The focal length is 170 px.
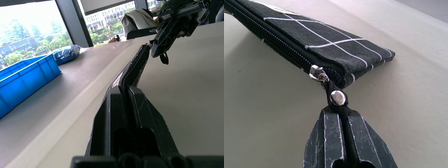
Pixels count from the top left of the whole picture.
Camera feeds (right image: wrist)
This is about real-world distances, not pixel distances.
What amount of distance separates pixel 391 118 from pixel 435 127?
0.036 metres

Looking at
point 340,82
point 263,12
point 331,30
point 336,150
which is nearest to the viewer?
point 336,150

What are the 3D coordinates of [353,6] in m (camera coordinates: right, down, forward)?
(0.026, -0.112, 0.257)

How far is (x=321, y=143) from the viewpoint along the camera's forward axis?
62 millimetres

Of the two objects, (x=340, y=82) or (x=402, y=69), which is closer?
(x=340, y=82)

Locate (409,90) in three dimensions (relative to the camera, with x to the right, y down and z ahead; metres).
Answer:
(0.070, 0.007, 0.172)

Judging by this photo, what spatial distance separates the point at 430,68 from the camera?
186mm

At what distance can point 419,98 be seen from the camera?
166 mm

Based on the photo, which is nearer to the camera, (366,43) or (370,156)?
(370,156)

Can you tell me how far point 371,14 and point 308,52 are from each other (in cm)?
17.4

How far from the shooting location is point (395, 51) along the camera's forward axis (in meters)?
0.203

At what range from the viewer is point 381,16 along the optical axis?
0.784 ft

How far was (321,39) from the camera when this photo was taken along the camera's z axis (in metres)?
0.130

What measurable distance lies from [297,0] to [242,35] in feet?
0.335

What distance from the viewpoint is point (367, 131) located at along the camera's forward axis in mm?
70

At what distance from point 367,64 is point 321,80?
0.046 metres

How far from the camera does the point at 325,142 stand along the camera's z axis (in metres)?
0.062
